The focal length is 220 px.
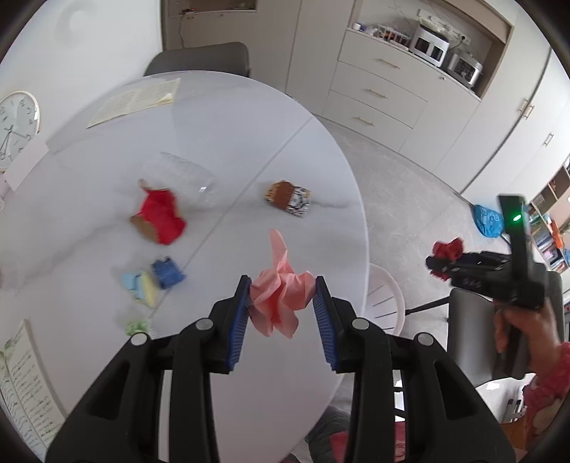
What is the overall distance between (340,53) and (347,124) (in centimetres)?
68.8

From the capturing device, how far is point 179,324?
0.763 ft

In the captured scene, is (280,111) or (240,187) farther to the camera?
(280,111)

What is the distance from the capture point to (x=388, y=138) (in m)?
1.70

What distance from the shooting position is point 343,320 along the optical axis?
0.08m

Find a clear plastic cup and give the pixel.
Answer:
(185, 178)

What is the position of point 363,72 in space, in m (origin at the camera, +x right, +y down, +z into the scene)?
(0.659, -1.282, 1.325)

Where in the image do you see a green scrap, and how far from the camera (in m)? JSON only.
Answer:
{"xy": [137, 326], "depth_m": 0.200}

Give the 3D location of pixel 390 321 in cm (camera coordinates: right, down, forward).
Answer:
(31.1, 25.3, 53.3)

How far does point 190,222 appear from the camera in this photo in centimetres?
30.6

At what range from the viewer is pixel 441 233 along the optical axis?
139.7cm

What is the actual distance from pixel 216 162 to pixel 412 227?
4.772ft

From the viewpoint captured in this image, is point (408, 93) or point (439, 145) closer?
point (408, 93)

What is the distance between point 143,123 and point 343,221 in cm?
52.4

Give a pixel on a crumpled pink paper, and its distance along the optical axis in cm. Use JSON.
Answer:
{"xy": [281, 299], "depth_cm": 10.7}

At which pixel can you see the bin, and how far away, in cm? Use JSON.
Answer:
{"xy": [387, 303], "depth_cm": 57.3}

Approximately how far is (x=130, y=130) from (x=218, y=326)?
0.56m

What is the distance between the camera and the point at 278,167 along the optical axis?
0.38m

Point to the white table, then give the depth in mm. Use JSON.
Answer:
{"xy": [249, 107], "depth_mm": 492}

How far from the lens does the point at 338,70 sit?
1.40m

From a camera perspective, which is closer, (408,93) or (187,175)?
(187,175)

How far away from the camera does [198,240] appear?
11.54 inches

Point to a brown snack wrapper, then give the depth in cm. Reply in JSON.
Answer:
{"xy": [289, 198], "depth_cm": 33.2}
